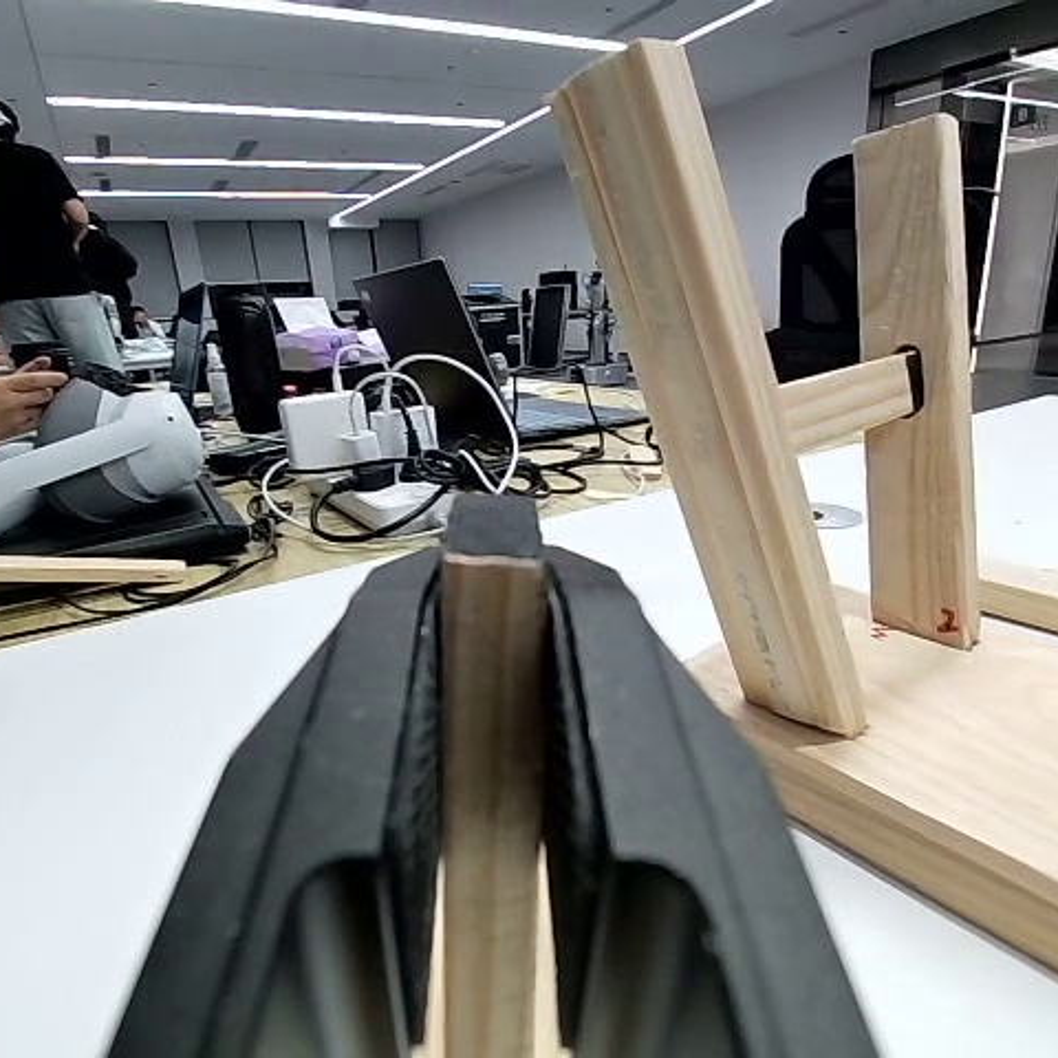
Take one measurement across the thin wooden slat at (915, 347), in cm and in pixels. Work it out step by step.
Real size ≈ 18.4 cm
Endpoints: (906, 123), (927, 638)
Apparent size = √((927 − 906)² + (638 − 123)²) = 515 px
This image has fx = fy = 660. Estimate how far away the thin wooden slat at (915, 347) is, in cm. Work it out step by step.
Depth = focal length × real size ÷ apparent size = 660 × 18.4 ÷ 515 = 23.6 cm
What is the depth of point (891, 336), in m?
0.242
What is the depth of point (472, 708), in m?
0.079
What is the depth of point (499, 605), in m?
0.076
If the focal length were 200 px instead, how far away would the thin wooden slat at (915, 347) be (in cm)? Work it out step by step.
Depth = focal length × real size ÷ apparent size = 200 × 18.4 ÷ 515 = 7.1 cm
